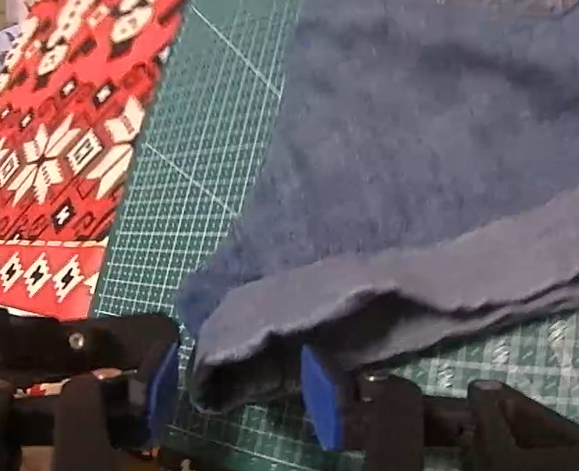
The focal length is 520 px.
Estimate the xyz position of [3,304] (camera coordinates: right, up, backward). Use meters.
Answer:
(-0.226, -0.056, -0.366)

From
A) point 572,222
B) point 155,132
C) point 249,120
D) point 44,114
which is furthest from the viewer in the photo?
point 44,114

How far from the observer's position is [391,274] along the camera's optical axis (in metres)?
0.178

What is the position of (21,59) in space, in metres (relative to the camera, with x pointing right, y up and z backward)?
(-0.320, 0.214, -0.539)

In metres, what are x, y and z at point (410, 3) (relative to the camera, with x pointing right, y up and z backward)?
(0.060, 0.110, -0.226)

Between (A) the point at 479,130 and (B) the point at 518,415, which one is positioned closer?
(B) the point at 518,415

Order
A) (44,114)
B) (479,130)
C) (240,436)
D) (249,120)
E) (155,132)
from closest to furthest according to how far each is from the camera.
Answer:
(479,130) → (240,436) → (249,120) → (155,132) → (44,114)

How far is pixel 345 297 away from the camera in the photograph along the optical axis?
163mm

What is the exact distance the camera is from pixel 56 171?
389 millimetres

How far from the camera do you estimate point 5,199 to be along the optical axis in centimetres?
42.8

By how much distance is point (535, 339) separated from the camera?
169 mm

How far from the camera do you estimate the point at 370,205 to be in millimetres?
215

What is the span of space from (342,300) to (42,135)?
0.375 m

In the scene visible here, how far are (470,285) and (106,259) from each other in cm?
22.4

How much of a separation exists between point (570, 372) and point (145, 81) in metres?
0.335

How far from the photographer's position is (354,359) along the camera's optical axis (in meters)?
0.178

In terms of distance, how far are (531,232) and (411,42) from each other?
0.339ft

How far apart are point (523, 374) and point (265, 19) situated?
0.847ft

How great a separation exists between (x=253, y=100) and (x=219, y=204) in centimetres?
6.5

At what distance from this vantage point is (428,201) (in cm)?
20.1

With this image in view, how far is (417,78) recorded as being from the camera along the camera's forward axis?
21.7cm

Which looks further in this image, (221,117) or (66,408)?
(221,117)

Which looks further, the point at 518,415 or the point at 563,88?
the point at 563,88
